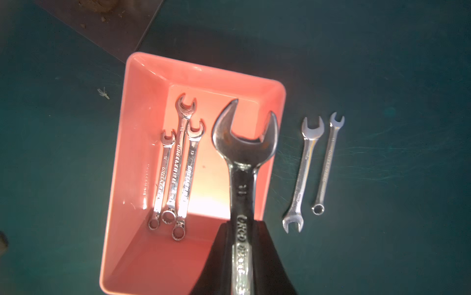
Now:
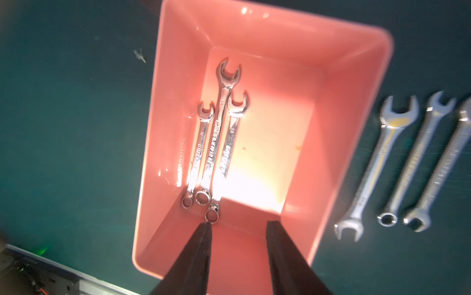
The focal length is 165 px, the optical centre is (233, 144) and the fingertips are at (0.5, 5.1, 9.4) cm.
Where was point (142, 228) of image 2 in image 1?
[109, 254]
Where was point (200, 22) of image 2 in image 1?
[159, 72]
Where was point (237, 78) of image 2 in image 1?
[193, 109]
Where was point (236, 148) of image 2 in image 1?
[197, 167]
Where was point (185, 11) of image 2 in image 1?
[146, 67]
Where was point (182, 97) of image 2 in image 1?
[146, 128]
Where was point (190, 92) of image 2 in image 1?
[153, 123]
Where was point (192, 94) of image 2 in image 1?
[154, 125]
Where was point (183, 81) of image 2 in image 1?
[146, 115]
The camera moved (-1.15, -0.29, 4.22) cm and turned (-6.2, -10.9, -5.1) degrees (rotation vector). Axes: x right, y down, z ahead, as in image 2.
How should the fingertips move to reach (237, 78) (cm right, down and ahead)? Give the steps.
Match in image 1: (193, 109)
Lens distortion: small, but non-square pixels can throw off triangulation
Estimated depth ≈ 19.9 cm
Right of the camera ≈ 0.4 cm
Down from the camera ≈ -7.4 cm
From the fingertips = (right, down, depth) - fingertips = (0.4, -7.4, 19.9) - (0.5, 5.1, 9.4) = (-0.1, -12.5, 10.5) cm
Between the fingers? no
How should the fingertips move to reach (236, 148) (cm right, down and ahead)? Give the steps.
Match in image 1: (197, 167)
Lens distortion: small
With the camera's turn undone = (197, 167) rotated by (6.2, 10.9, 5.1) degrees = (228, 147)
Shift in x = 228 - 236 = -8 px, too small to triangulate
Estimated depth ≈ 21.6 cm
Right of the camera = (x - centre x) · depth / focal length = (236 - 233) · 21.6 / 165 = 0.4 cm
Down from the camera = (y - centre y) · depth / focal length = (148 - 144) · 21.6 / 165 = 0.5 cm
From the fingertips = (right, down, depth) - fingertips = (0.4, 0.5, 21.6) - (0.5, 5.1, 9.4) = (-0.1, -4.6, 12.2) cm
Between the fingers? no
